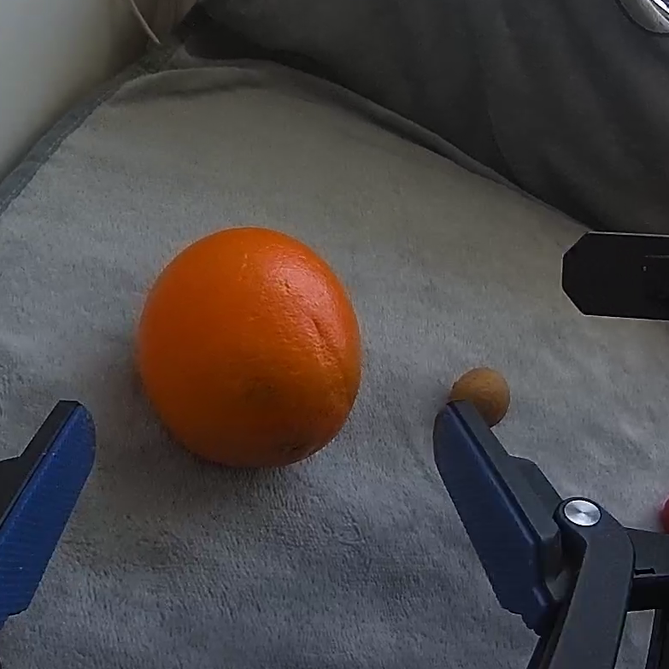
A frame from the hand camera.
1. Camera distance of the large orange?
4.9 inches
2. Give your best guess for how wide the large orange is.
2.4 inches
